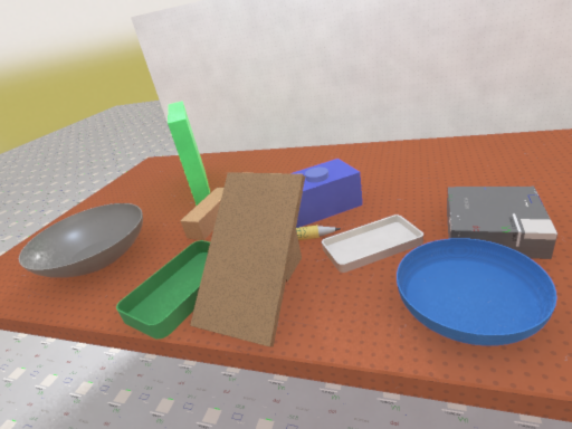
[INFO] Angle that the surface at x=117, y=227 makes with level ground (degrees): 38
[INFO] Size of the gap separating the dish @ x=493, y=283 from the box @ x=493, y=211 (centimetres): 1.0
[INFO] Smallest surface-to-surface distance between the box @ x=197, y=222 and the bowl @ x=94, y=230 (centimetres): 5.5
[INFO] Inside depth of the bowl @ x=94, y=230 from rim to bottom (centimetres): 4.4
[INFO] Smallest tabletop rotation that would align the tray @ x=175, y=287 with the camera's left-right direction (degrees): 58
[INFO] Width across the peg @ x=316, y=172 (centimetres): 3.5
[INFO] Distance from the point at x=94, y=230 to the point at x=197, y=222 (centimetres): 19.8
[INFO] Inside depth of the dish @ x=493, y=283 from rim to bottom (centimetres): 2.3
